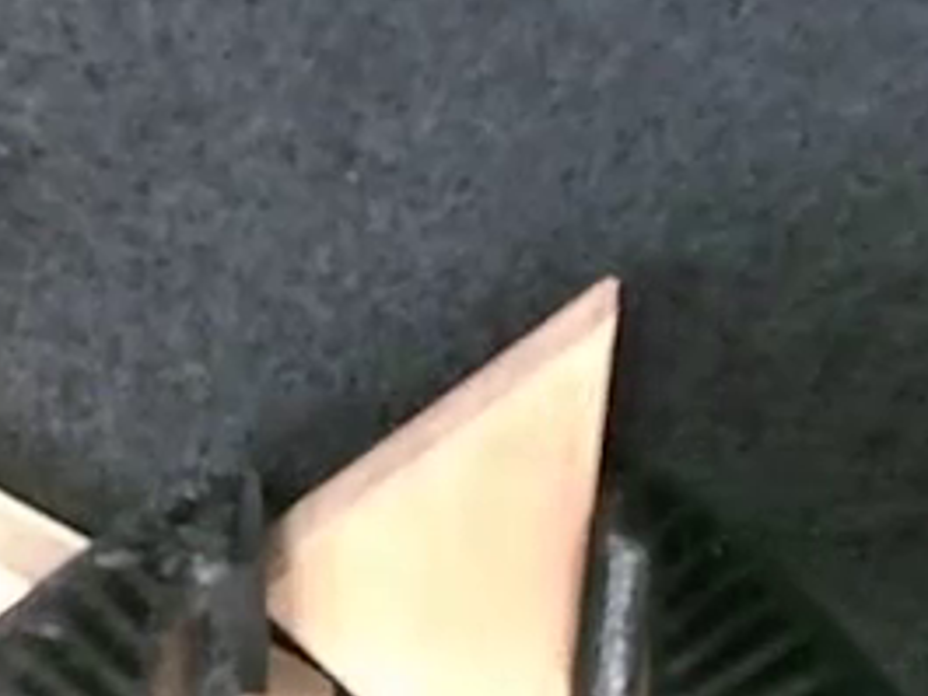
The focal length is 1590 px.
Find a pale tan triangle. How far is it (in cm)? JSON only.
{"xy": [464, 564], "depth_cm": 12.2}
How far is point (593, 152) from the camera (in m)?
0.11
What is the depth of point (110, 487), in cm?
12.7
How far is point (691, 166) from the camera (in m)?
0.11
